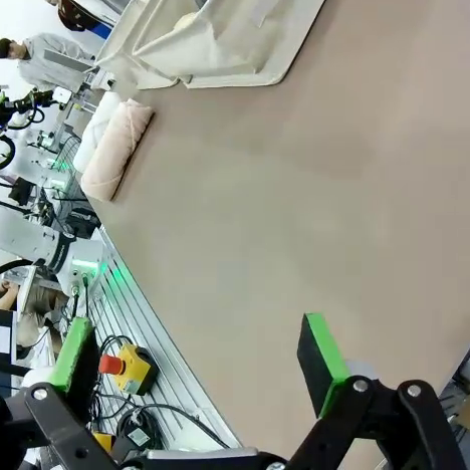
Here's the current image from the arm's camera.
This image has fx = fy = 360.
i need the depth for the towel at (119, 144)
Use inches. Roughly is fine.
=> roughly 28 inches
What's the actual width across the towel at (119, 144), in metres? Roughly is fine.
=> roughly 0.08 metres
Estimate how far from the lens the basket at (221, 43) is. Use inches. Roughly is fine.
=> roughly 14 inches
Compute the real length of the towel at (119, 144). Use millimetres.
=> roughly 216 millimetres
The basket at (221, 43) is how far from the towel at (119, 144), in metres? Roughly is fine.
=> roughly 0.39 metres
